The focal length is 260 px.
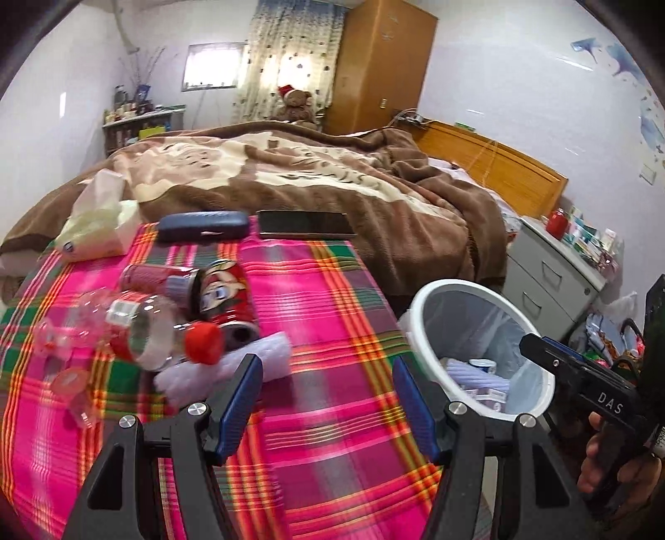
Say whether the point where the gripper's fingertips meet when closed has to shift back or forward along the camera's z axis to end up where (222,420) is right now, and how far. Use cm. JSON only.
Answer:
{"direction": "back", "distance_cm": 6.0}

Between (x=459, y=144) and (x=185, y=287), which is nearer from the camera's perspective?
(x=185, y=287)

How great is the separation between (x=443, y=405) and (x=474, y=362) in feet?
1.155

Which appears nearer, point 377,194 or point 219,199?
point 219,199

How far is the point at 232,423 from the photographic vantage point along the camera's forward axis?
7.4cm

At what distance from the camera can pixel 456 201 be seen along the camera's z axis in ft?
2.558

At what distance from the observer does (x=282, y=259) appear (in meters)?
0.329

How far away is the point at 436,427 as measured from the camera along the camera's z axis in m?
0.068

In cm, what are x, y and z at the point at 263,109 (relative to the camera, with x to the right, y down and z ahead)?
(-62.8, -172.1, 191.1)

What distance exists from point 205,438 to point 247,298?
15.3 centimetres

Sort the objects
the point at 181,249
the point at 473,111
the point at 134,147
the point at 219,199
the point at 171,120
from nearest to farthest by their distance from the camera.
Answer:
the point at 181,249, the point at 219,199, the point at 134,147, the point at 473,111, the point at 171,120

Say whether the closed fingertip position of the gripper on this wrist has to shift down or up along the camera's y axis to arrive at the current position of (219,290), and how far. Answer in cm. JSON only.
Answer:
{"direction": "up", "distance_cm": 3.6}

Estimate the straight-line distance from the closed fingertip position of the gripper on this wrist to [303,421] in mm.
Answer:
82

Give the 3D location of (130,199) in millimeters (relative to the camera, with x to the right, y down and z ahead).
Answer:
(-475, -222, 445)

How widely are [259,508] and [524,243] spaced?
0.976m

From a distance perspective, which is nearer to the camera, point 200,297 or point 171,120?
point 200,297

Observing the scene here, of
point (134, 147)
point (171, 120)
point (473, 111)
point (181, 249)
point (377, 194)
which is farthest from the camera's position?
point (171, 120)

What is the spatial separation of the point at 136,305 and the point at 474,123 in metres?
1.815

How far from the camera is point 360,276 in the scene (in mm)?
332

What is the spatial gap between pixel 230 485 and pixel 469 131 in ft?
5.814

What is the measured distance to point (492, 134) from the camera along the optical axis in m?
1.066

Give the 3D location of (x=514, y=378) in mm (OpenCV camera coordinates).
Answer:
(293, 136, 315)

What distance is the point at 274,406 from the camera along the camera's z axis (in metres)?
0.184

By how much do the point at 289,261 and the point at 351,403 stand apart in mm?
199

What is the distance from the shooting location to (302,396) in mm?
195

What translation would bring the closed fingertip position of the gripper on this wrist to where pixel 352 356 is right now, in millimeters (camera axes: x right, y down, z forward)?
(21, 25, 104)

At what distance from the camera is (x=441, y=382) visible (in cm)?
22.0
